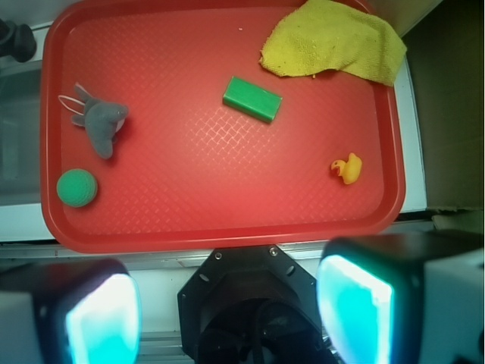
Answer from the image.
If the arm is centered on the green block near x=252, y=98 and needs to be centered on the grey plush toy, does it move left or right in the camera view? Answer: Left.
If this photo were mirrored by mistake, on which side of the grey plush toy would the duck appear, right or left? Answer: Left.
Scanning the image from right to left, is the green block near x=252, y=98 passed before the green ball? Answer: Yes.
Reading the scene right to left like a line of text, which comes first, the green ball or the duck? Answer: The duck.
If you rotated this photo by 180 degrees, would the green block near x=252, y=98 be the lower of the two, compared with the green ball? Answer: Yes.
